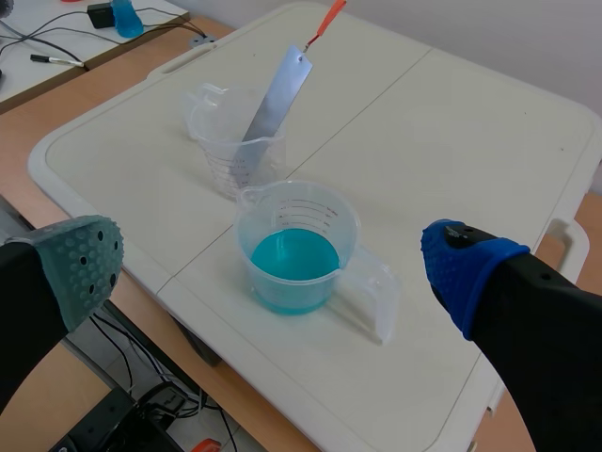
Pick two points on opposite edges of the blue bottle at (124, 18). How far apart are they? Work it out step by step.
True size: about 5.7 cm
Edge pixels: (115, 20), (137, 16)
Size in the image = sqrt((137 - 115)^2 + (20 - 16)^2) = 22 px
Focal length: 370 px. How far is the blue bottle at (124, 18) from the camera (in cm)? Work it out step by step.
Distance from the camera = focal length * true size / size in the image = 370 * 5.7 / 22 = 95.9 cm
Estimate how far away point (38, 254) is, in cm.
8.0
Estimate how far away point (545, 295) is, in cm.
7.0
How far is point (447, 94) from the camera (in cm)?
51.6
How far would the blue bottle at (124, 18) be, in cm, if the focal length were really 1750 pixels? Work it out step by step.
Distance from the camera = focal length * true size / size in the image = 1750 * 5.7 / 22 = 453.4 cm
